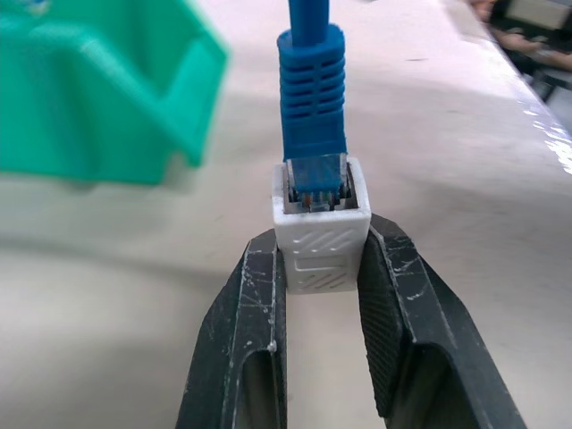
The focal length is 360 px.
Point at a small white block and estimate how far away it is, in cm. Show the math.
Position in the image: (320, 243)
Endpoints: (275, 232), (369, 221)
Size in pixels = sqrt((369 - 275)^2 + (232 - 221)^2) = 95 px
Real size ≈ 2.1 cm
Depth = focal length * real size / size in pixels = 360 * 2.1 / 95 = 8.0 cm
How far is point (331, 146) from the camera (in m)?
0.075
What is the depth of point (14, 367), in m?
0.111
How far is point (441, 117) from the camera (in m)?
0.261
